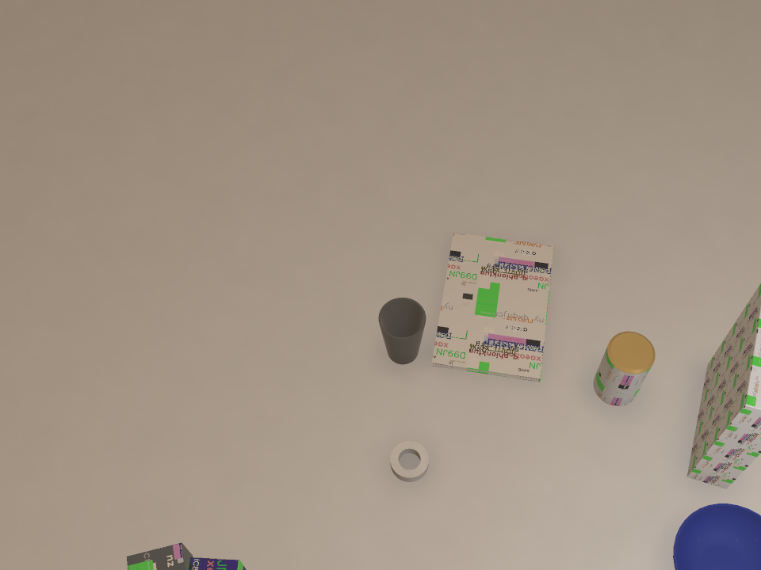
range to the book at pixel [495, 307]: 143cm
the spot at [603, 37] depth beyond the can at pixel [624, 368]: 48cm
the cup at pixel [402, 324] depth from viewpoint: 139cm
the spot at [730, 342] distance to camera: 125cm
camera depth of the spot at [299, 191]: 157cm
3D dist the spot at [551, 251] to the book at pixel [495, 307]: 14cm
the spot at [719, 510] observed depth: 123cm
